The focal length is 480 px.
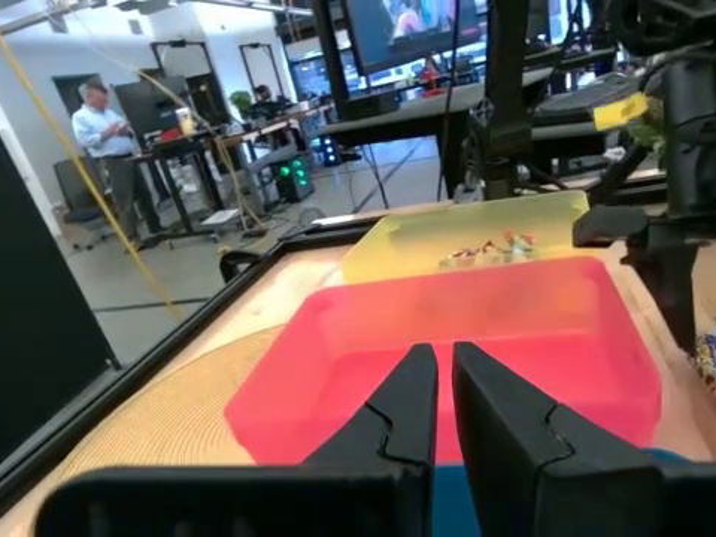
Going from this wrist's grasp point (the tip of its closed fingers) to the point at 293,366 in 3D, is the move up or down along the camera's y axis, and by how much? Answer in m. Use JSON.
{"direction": "down", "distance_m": 0.061}

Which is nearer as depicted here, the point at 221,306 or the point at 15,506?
the point at 15,506

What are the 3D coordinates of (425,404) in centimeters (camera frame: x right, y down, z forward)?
(1.1, 2.1, 7.4)

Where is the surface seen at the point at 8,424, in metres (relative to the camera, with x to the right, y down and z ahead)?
(-1.642, 0.736, 2.380)

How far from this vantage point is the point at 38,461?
43.8 cm

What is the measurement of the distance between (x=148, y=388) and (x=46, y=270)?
2.616 meters

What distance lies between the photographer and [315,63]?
5130 millimetres

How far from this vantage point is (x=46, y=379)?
8.554 feet

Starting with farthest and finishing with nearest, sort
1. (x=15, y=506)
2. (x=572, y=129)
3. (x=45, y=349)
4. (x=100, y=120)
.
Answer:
(x=100, y=120)
(x=45, y=349)
(x=572, y=129)
(x=15, y=506)

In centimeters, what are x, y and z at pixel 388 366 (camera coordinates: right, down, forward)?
(2.9, 9.1, 44.9)

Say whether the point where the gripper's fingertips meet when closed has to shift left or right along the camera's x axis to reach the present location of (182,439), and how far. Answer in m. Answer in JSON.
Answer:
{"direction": "left", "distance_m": 0.170}

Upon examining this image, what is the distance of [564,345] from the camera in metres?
0.404

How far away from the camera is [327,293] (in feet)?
1.540

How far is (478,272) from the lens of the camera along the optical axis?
427mm

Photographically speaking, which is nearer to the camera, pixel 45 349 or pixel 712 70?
pixel 712 70

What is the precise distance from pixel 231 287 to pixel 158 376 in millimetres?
208

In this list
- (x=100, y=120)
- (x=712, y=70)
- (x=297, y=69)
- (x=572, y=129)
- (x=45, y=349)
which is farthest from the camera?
(x=297, y=69)

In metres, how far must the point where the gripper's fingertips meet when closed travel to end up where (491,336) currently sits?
0.356

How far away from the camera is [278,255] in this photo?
0.853 metres

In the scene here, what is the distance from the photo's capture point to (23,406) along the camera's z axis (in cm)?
246.3

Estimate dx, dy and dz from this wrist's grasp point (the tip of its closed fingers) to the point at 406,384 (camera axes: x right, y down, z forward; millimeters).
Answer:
(-10, -1, -26)

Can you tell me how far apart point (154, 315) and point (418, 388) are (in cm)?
365.8

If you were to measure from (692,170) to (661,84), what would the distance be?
6.8 cm

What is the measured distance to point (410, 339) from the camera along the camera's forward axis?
0.470m

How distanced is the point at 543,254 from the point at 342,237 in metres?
0.392

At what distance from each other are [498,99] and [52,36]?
214.11 inches

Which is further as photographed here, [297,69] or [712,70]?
[297,69]
